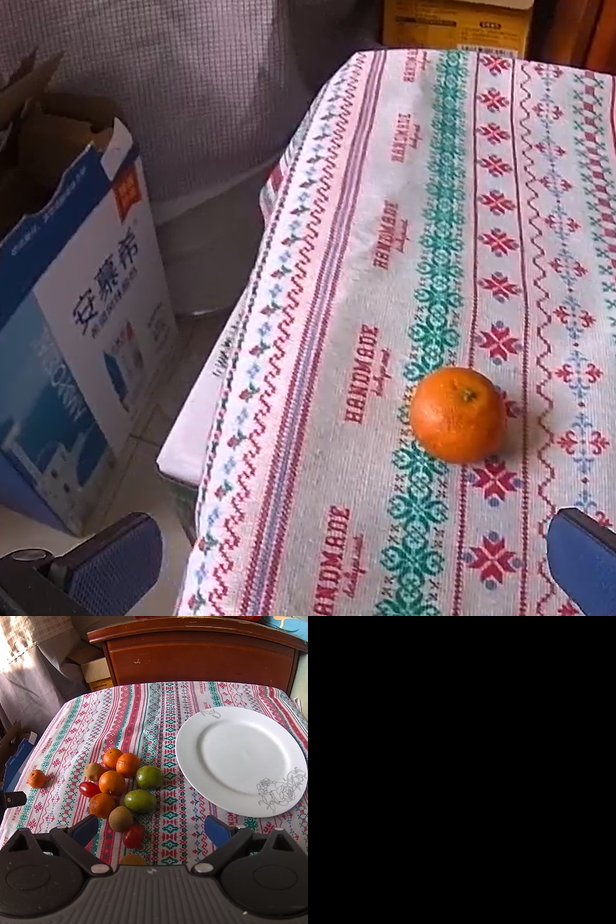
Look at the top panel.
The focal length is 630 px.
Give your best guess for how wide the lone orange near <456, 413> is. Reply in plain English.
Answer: 1.2 inches wide.
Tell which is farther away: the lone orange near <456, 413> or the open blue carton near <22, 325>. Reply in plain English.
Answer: The open blue carton, by depth.
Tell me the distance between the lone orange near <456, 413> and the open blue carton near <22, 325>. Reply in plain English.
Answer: Looks like 11.5 inches.
